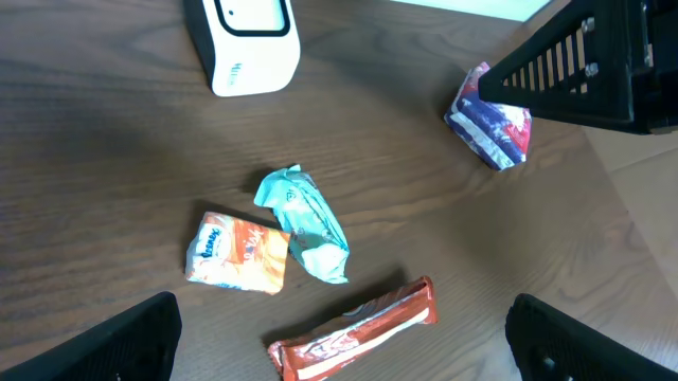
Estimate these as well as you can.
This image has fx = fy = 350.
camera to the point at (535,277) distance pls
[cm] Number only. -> 50.9
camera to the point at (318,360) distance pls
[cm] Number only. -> 28.3
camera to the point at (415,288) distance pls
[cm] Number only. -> 34.5
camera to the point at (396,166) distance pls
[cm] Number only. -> 44.2
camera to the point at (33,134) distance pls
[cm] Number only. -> 25.6
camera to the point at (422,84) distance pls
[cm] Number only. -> 53.6
